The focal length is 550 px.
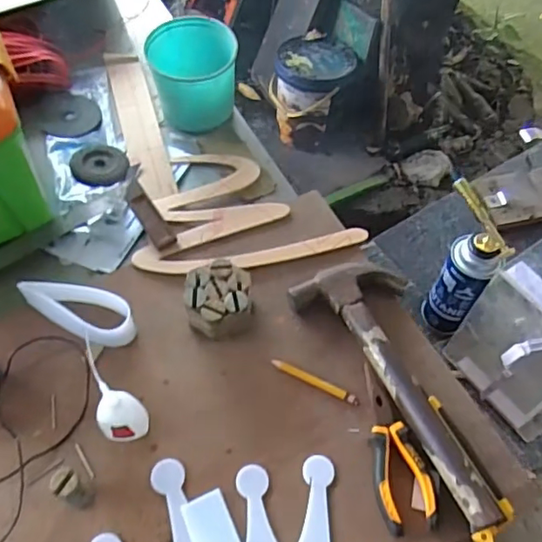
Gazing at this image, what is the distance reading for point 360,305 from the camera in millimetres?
597

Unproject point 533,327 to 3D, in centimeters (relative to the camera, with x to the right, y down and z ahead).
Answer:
(29.2, 6.3, 61.4)

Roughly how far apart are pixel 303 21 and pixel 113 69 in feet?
2.75

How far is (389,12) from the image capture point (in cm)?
144.2

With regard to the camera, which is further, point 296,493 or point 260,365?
point 260,365

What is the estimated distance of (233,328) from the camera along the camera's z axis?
60.7 cm

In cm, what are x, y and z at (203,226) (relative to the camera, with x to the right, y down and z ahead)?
(-8.4, -5.5, 68.7)

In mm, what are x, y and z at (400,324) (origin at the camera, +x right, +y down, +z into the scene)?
(142, 59, 607)

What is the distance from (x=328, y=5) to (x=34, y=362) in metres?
1.32

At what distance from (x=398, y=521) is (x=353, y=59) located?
4.211 feet

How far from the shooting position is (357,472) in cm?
52.9

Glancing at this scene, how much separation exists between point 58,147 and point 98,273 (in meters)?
0.22

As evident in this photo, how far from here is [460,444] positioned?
20.12 inches

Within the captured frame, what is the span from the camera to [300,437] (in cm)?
54.8

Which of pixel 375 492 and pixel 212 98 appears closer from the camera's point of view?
pixel 375 492

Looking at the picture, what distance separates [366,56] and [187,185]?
98.1 cm

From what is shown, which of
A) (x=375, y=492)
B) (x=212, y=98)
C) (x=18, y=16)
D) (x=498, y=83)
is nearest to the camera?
(x=375, y=492)

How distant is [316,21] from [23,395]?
132.6cm

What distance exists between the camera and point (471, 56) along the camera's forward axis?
73.96 inches

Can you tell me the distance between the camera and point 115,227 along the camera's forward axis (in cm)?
69.9

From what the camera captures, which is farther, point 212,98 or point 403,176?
point 403,176

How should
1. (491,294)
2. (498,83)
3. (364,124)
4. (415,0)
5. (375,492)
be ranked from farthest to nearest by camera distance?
1. (498,83)
2. (364,124)
3. (415,0)
4. (491,294)
5. (375,492)

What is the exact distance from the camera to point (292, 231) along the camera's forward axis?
2.267 ft
